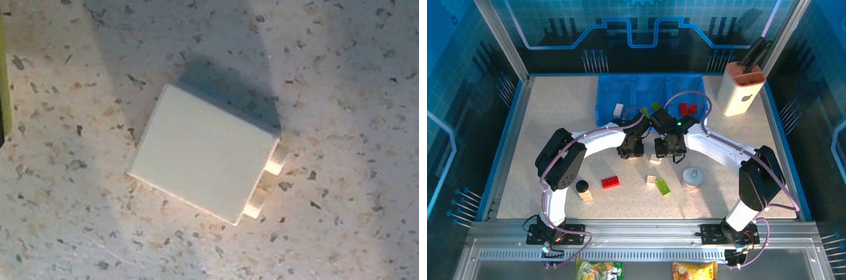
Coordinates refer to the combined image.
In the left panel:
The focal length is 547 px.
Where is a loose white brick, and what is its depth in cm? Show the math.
Position in the image: (205, 152)
Opposite edges: (146, 128), (258, 179)
Size in pixels = √((258 − 146)² + (179 − 128)²) = 123 px
Actual size ≈ 3.7 cm
Distance from the camera = focal length × actual size / size in pixels = 547 × 3.7 / 123 = 16.5 cm
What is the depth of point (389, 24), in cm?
17.1
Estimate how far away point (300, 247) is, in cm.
18.7
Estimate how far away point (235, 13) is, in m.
0.17
